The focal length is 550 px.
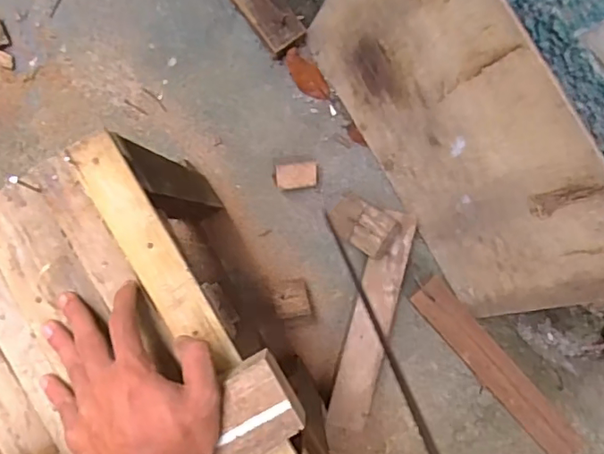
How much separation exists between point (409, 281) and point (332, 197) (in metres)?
0.173

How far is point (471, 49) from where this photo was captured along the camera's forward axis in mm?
605

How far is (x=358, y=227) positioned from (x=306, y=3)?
14.14 inches

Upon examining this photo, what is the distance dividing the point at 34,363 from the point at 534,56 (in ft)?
1.763

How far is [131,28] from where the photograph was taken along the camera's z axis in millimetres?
845

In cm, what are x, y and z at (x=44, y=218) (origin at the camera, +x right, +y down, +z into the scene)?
(-20.8, -0.7, 44.3)

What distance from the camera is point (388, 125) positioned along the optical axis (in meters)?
0.789

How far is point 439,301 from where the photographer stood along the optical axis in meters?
0.804

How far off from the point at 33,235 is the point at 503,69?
48.6 centimetres

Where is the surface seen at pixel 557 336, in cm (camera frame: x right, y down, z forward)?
(40.0, 17.2, 86.0)

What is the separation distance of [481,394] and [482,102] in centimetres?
46.4

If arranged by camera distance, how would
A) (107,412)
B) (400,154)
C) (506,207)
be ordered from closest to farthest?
(107,412) < (506,207) < (400,154)

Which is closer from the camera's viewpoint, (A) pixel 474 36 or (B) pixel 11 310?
(B) pixel 11 310

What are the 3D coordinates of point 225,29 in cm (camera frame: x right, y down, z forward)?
(-11.8, -30.6, 84.8)

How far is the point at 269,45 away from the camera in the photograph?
81.8 cm

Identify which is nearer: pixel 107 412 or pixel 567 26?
pixel 107 412

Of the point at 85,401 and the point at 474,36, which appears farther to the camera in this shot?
the point at 474,36

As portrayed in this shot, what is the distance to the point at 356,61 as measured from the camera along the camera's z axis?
0.779m

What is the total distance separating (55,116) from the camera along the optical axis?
2.720 ft

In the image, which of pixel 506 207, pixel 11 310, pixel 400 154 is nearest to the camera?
pixel 11 310

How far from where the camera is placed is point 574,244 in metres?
0.619

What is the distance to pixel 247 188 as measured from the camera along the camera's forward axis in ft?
2.768

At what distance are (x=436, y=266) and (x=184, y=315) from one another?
0.500 meters
